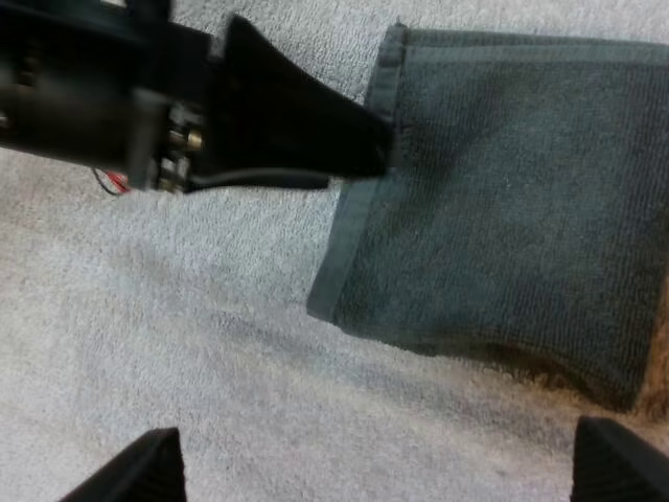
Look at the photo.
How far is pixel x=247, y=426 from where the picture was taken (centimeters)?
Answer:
35.3 centimetres
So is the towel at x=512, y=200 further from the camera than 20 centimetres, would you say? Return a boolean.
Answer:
true
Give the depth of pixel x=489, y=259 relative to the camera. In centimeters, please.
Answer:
30.8 centimetres
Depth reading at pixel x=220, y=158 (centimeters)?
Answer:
22.2 centimetres
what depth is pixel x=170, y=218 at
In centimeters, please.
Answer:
37.7 centimetres
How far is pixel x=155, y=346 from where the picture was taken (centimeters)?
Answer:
37.7 centimetres
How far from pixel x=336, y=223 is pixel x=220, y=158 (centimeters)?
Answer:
12.4 centimetres
